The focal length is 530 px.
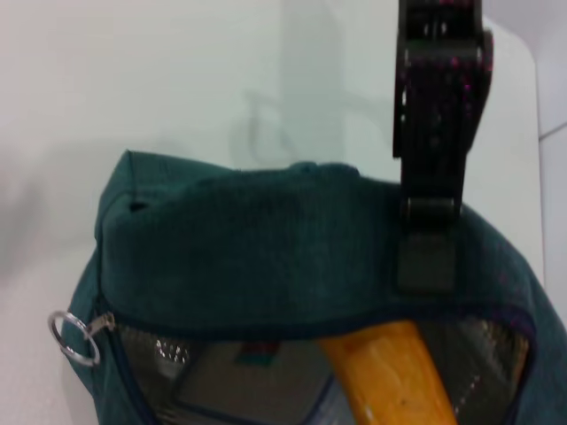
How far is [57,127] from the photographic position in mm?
379

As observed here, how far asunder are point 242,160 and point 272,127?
0.154ft

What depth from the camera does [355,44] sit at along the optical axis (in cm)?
54.5

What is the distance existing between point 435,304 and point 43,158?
293mm

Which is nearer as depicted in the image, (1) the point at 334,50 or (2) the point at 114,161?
(2) the point at 114,161

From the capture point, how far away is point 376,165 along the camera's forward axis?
0.51 m

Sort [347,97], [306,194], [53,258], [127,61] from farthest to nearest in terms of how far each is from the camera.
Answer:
[347,97] > [127,61] > [53,258] > [306,194]

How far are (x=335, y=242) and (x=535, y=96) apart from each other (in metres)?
0.53

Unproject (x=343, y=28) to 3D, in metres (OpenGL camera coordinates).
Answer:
(0.054, 0.187, -0.544)

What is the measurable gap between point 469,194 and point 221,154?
10.02 inches

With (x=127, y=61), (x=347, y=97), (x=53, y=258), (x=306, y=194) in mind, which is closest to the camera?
(x=306, y=194)

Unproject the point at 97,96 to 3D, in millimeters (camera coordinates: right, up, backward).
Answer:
(-144, 88, -403)

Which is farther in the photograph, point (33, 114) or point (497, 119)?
point (497, 119)

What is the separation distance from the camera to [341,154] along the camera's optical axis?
0.49m

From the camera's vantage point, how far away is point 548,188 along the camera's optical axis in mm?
552

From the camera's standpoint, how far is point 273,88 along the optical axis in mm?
478

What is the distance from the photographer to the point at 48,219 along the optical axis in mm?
353

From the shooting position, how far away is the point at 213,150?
0.43 meters

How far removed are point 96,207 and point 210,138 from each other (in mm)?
109

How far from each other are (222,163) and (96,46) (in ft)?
0.43

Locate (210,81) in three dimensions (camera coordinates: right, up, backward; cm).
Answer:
(-6.7, 11.2, -45.6)

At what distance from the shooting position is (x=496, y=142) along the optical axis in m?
0.57
